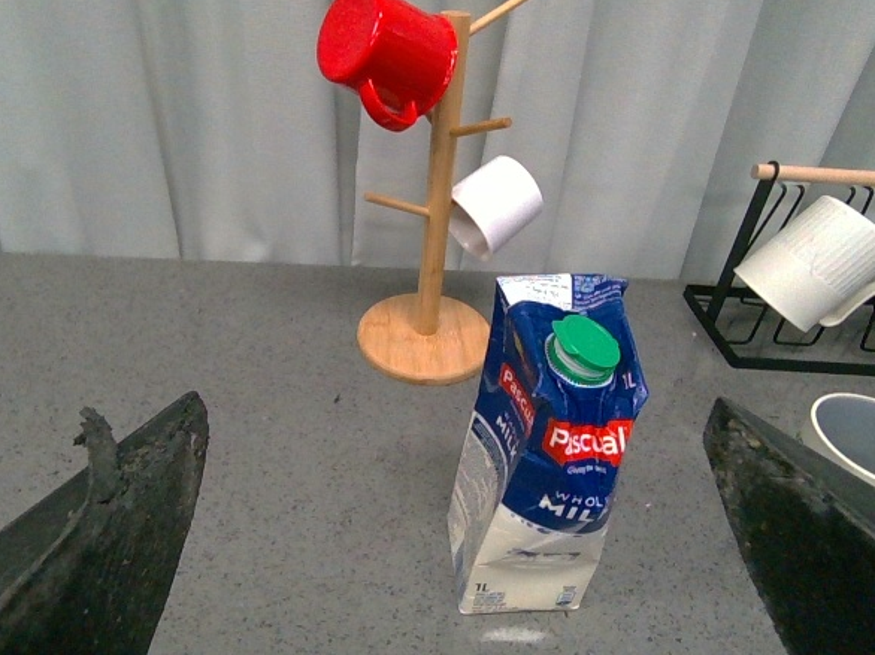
Shift the hand to face the red mug at x=385, y=49: how much over and up or down in meters? Round it. Return JSON. Count right and up as positive. Answer: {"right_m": -0.02, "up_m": 0.02}
How far forward must the end effector still travel before its fingertips draw level with the red mug at x=385, y=49 in meters? Round it. Return JSON. Answer: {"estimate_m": 0.32}
